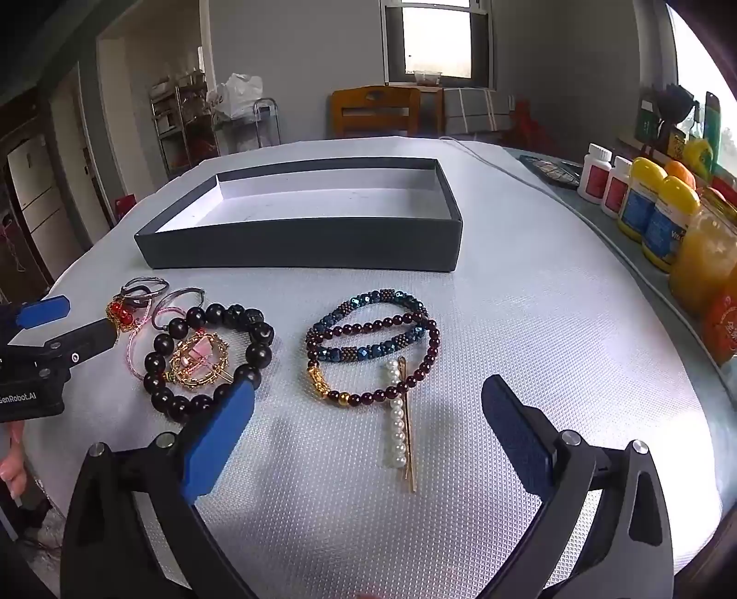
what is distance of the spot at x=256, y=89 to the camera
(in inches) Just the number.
36.8
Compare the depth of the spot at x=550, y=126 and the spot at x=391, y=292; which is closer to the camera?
spot at x=391, y=292
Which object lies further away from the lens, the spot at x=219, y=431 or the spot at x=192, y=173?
spot at x=192, y=173
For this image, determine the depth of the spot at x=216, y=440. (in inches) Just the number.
2.8
